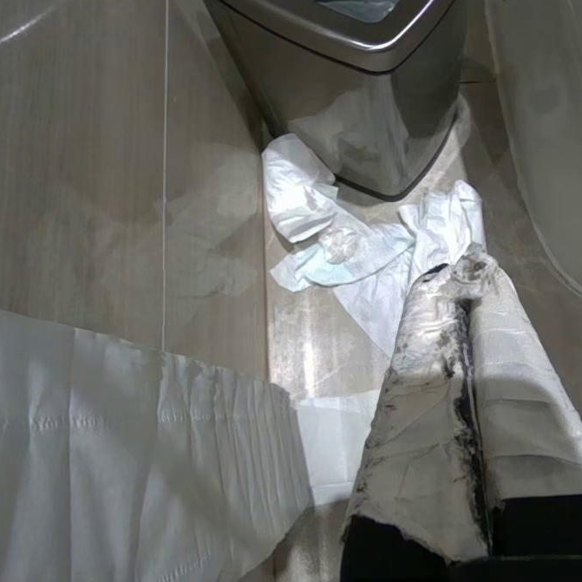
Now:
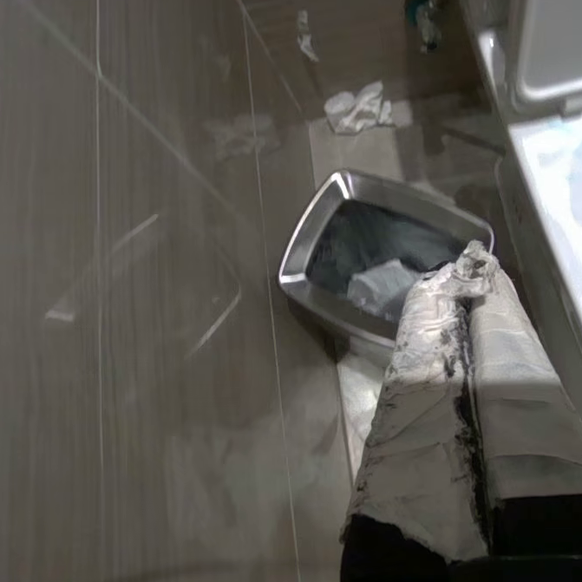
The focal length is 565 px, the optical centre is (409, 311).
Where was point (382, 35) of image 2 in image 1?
out of view
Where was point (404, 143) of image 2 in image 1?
out of view
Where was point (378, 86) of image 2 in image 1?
out of view
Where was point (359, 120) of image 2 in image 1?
out of view
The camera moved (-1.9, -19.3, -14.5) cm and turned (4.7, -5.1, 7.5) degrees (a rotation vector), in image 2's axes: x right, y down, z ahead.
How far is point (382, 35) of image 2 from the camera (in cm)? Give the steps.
Same point in image 1: out of view, so can't triangulate
Depth: about 90.5 cm
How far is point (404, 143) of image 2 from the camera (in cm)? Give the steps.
Same point in image 1: out of view, so can't triangulate
Depth: about 103.7 cm
